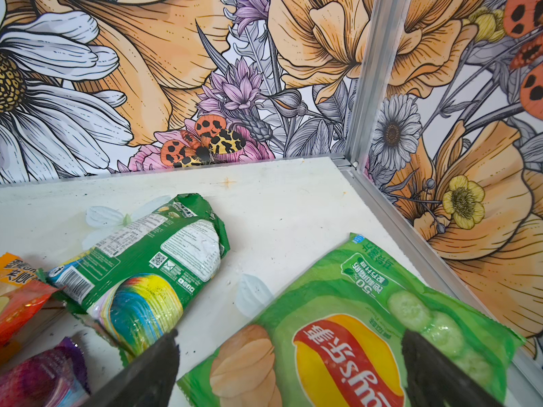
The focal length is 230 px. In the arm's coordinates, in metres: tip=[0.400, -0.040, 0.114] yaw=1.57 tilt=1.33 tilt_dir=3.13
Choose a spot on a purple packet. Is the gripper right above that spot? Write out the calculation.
Purple packet: pixel (48, 380)
Where the gripper would land: (283, 396)
Error right in the image ~ -0.157 m
Error up in the image ~ 0.011 m
Image right, in the arm's axes = (cos(yaw), sin(yaw)) = (cos(1.57), sin(1.57)) = (0.001, 1.000)
Image up, in the arm's axes = (-sin(yaw), cos(yaw)) = (-1.000, 0.001)
Move = error right * image right + error up * image up = -0.157 * (0.001, 1.000) + 0.011 * (-1.000, 0.001) = (-0.011, -0.157) m
Goal = tip + move = (0.400, -0.040) + (-0.011, -0.157) = (0.389, -0.197) m
Distance to move = sqrt((-0.011)**2 + (-0.157)**2) = 0.157 m
Lined up (within 0.02 m)? 0.157 >= 0.02, so no
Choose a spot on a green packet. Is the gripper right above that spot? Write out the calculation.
Green packet: pixel (134, 280)
Where the gripper would land: (283, 396)
Error right in the image ~ -0.131 m
Error up in the image ~ 0.080 m
Image right, in the arm's axes = (cos(yaw), sin(yaw)) = (cos(1.57), sin(1.57)) = (0.001, 1.000)
Image up, in the arm's axes = (-sin(yaw), cos(yaw)) = (-1.000, 0.001)
Move = error right * image right + error up * image up = -0.131 * (0.001, 1.000) + 0.080 * (-1.000, 0.001) = (-0.080, -0.131) m
Goal = tip + move = (0.400, -0.040) + (-0.080, -0.131) = (0.320, -0.171) m
Distance to move = sqrt((-0.080)**2 + (-0.131)**2) = 0.153 m
Lined up (within 0.02 m)? 0.153 >= 0.02, so no
